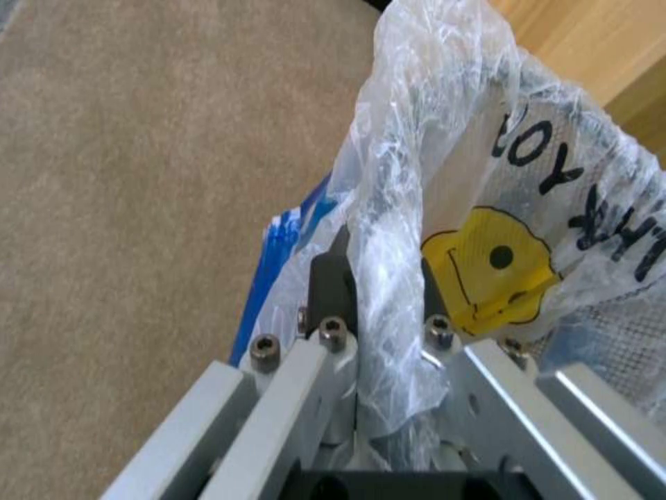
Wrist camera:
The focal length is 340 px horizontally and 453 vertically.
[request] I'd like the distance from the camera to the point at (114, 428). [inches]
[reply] 15.0 in
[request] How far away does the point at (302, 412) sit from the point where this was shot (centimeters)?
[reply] 7.3 cm
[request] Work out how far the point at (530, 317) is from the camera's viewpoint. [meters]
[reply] 0.235 m
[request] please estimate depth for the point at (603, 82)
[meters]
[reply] 0.243 m
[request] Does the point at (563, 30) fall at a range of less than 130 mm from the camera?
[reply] no
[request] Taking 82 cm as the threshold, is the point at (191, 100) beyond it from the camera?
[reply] no
